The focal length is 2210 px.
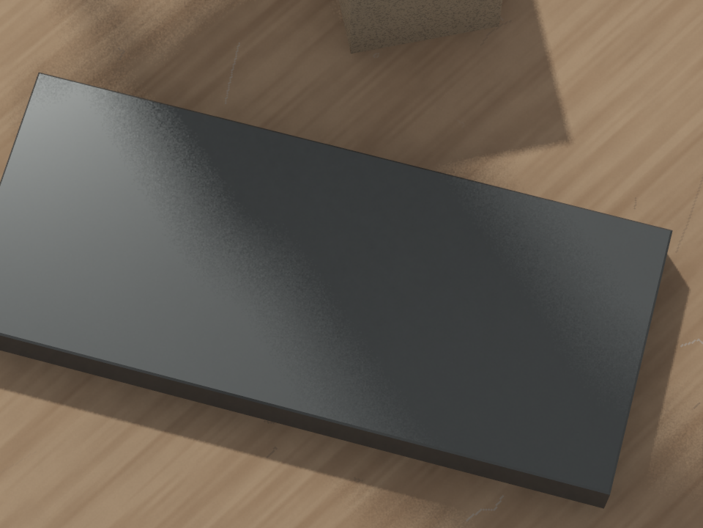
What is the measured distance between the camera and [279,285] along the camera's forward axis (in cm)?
83.1

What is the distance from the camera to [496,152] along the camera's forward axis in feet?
2.868

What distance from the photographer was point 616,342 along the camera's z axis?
0.823 meters

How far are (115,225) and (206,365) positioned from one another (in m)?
0.066

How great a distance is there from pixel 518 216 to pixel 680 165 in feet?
0.250

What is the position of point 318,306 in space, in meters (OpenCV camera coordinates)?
(-0.012, 0.016, 0.828)

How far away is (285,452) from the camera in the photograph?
2.732 feet

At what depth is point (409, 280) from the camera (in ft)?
2.729

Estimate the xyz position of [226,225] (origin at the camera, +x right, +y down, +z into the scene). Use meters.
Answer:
(-0.047, -0.015, 0.840)

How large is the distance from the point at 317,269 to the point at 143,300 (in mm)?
66

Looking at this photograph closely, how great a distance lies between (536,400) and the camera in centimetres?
81.6

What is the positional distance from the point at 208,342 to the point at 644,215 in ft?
0.589

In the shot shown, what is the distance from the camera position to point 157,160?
849 mm

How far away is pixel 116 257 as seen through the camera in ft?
2.741

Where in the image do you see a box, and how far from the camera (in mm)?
[325,288], 831 mm
